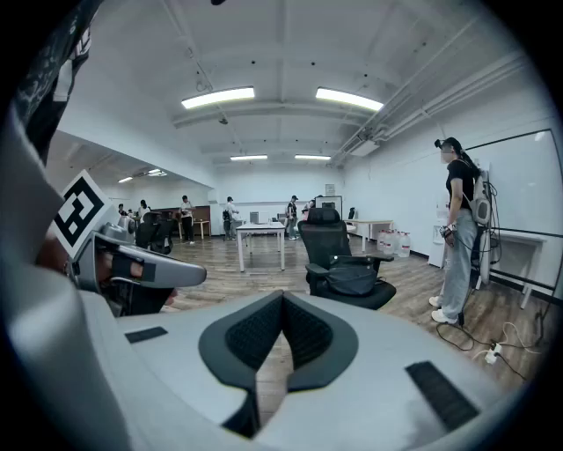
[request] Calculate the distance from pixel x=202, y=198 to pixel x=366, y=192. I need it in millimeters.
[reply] 6716mm
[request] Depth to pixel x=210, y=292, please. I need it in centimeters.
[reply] 151.3cm
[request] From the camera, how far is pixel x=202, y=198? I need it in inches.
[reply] 215.2in
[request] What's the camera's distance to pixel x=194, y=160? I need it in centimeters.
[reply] 393.6cm
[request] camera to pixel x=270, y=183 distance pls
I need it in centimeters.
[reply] 562.4cm
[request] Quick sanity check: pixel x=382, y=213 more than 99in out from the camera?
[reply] yep
